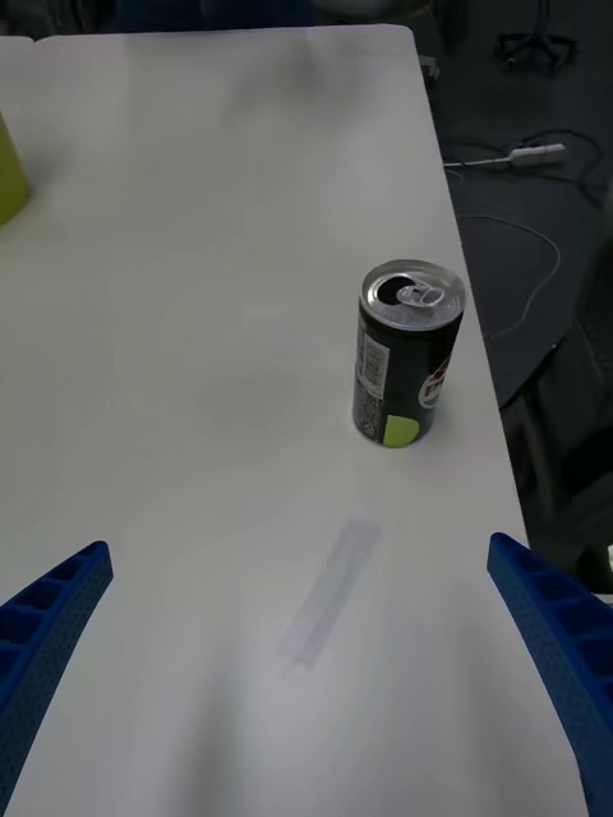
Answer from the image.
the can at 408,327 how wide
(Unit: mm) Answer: About 47 mm.
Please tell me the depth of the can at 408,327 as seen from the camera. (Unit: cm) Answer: About 23.6 cm.
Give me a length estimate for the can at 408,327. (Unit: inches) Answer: About 4.4 in.
